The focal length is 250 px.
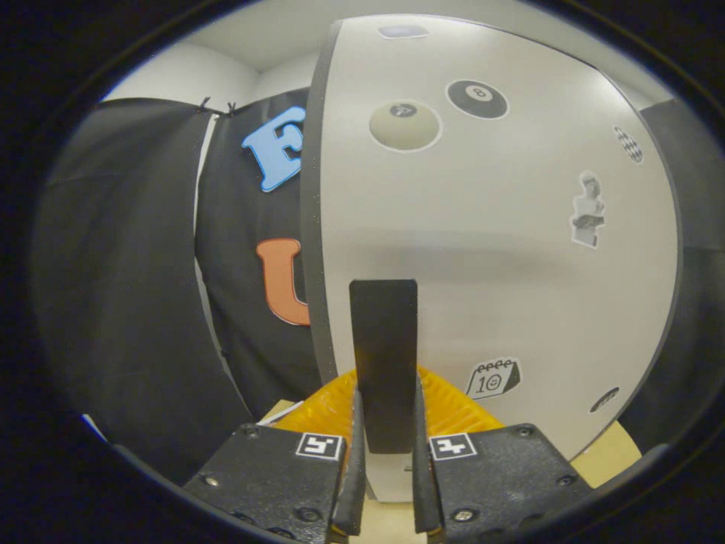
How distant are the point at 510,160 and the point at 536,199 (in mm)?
35

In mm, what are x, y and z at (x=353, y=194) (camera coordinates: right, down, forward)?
(-6, -54, 143)

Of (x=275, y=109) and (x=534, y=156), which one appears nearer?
(x=534, y=156)

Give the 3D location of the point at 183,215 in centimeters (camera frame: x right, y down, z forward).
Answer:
(-67.2, -24.5, 72.4)

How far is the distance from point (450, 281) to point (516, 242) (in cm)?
5.3

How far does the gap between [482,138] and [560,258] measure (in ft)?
0.35

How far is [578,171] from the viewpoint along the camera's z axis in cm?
11.5

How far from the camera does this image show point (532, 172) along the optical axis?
0.408 ft

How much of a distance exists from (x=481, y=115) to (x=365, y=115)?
8.1 cm

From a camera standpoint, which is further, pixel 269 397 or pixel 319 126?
pixel 269 397

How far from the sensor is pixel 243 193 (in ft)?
2.54

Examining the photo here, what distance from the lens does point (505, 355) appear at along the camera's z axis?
147 mm

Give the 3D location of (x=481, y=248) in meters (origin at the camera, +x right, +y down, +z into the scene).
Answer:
(0.072, -0.017, 0.138)

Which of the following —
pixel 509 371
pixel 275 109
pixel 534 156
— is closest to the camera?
pixel 534 156

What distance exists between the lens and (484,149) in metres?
0.13

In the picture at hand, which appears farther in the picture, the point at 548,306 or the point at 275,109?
the point at 275,109

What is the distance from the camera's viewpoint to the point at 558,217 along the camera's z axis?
0.415 feet

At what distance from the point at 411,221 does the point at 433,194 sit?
0.078 ft

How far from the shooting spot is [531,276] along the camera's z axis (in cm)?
13.6

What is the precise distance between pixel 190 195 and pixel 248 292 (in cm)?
50.6

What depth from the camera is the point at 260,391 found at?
857 mm

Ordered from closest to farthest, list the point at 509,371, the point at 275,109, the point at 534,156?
1. the point at 534,156
2. the point at 509,371
3. the point at 275,109

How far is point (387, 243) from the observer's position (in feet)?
0.47
